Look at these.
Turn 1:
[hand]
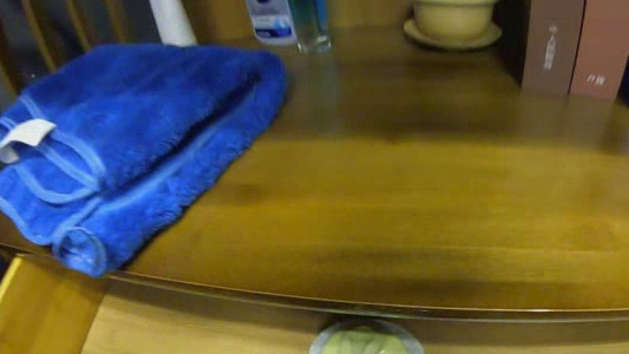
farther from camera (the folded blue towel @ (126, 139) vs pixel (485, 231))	The folded blue towel @ (126, 139)
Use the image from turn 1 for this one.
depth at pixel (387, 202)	0.179 m
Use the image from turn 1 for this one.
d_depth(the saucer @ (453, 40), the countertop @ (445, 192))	0.120 m
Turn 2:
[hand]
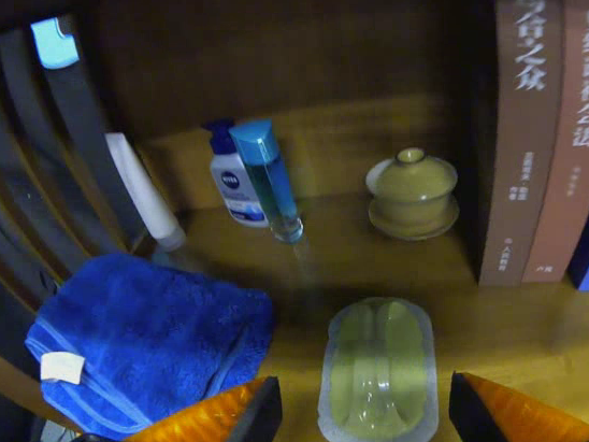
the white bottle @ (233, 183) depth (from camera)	0.362 m
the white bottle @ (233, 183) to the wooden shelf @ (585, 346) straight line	0.360 m
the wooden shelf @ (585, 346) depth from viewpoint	0.172 m
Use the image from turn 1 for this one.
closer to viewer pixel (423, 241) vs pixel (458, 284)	Pixel (458, 284)
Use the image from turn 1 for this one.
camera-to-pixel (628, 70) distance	0.200 m
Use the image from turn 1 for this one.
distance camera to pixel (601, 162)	0.172 m
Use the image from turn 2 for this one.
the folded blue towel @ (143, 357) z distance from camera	0.206 m
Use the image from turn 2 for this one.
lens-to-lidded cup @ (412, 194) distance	0.281 m
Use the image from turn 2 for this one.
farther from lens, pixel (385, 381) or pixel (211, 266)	Pixel (211, 266)
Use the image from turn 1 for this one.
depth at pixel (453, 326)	0.215 m
